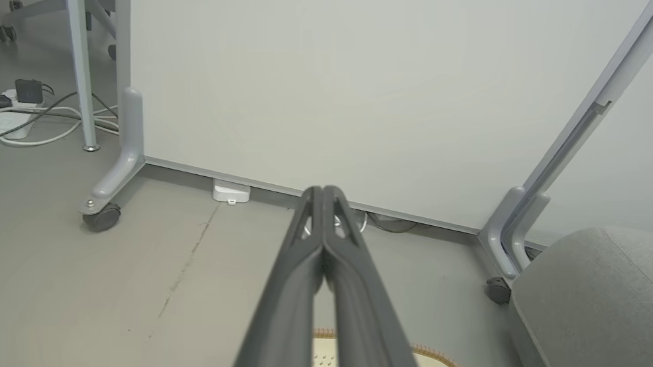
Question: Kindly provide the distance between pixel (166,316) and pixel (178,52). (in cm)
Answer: That's roughly 52 cm.

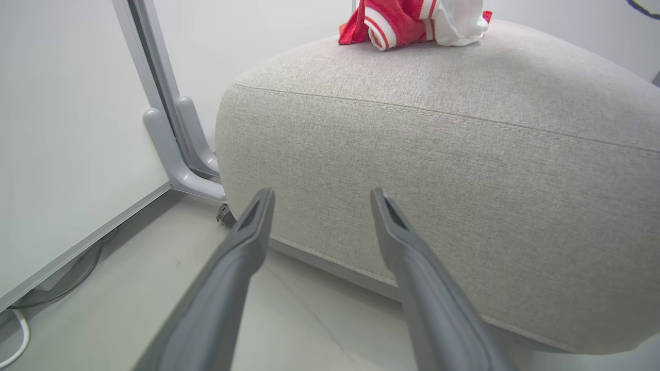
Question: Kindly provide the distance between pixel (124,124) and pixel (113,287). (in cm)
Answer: That's roughly 30 cm.

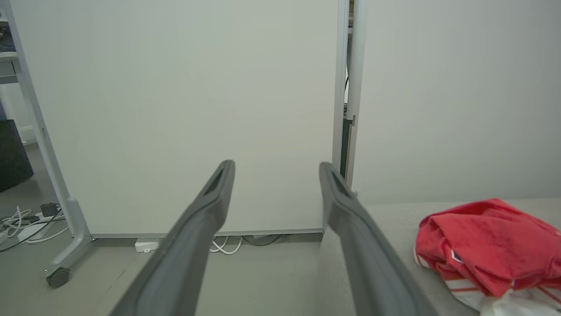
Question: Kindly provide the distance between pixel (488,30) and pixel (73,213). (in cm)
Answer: That's roughly 152 cm.

